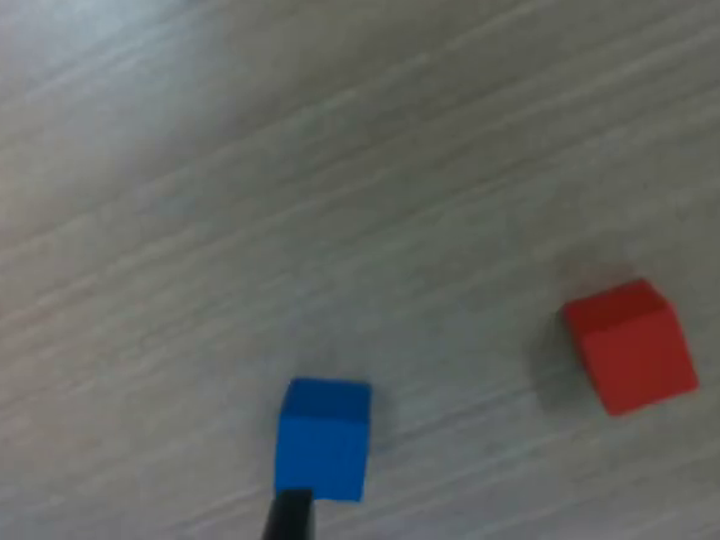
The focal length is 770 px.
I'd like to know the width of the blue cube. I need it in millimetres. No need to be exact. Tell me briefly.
25 mm, roughly.

